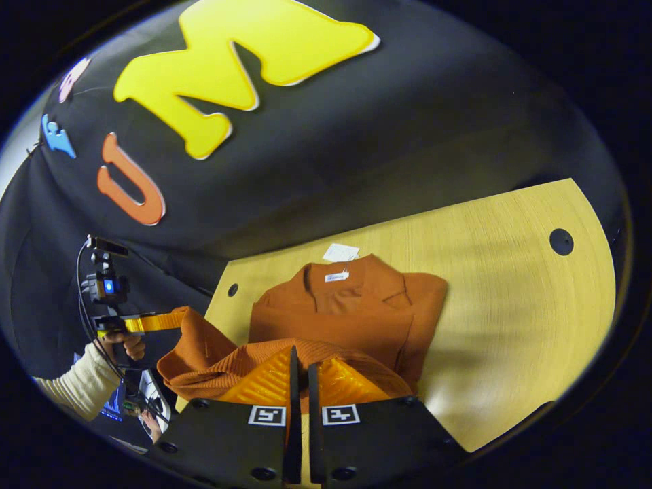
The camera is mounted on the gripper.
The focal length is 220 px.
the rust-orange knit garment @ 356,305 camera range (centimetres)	38.4
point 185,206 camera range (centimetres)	41.2
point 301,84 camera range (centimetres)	18.5
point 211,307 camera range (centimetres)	69.9
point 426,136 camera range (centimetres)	23.2
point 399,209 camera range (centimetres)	38.5
